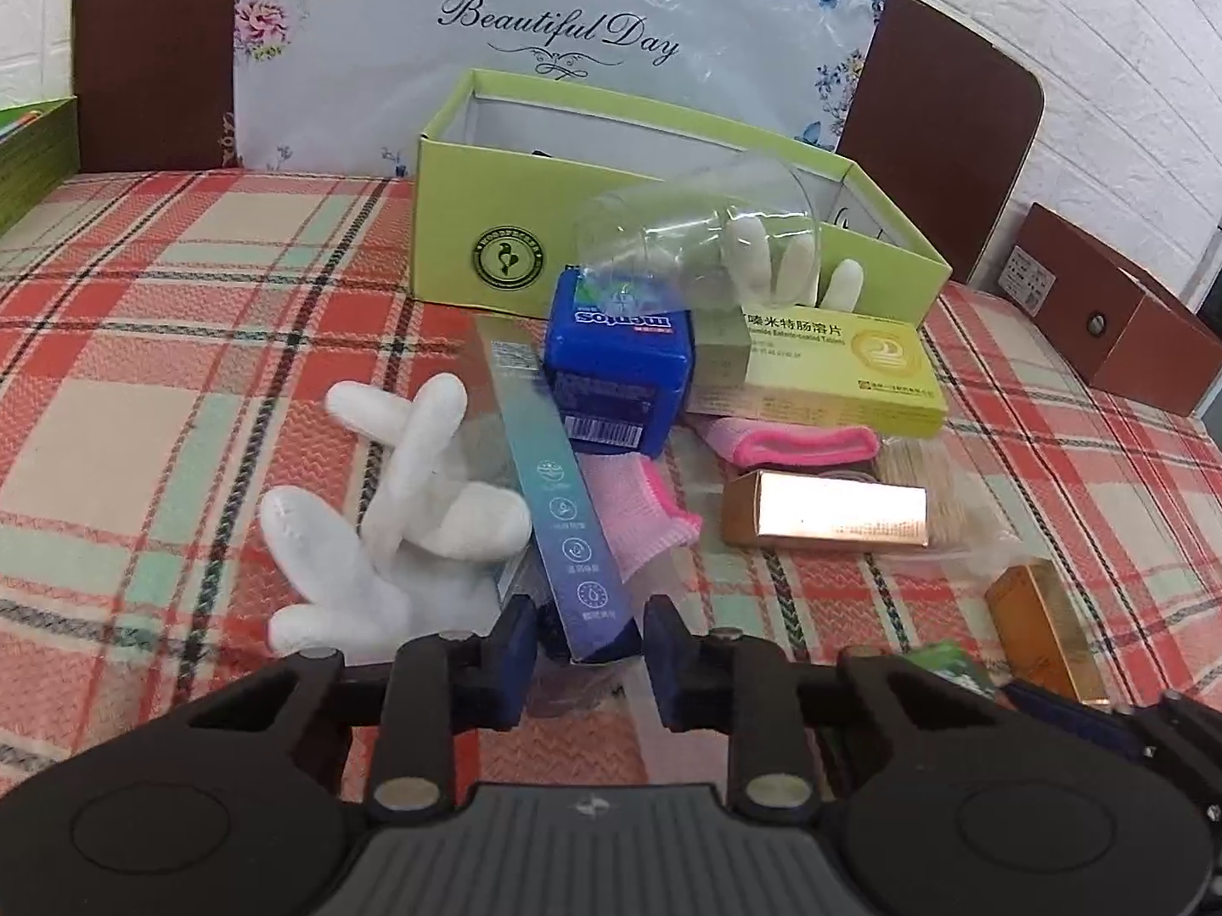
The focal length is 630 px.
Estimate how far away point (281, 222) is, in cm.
33.9
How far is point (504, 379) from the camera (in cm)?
20.3
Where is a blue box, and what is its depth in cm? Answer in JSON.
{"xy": [616, 373], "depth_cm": 22.4}
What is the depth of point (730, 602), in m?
0.216
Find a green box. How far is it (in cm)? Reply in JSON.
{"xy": [489, 193], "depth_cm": 26.0}
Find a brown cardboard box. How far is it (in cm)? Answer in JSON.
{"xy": [1126, 334], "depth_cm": 40.3}
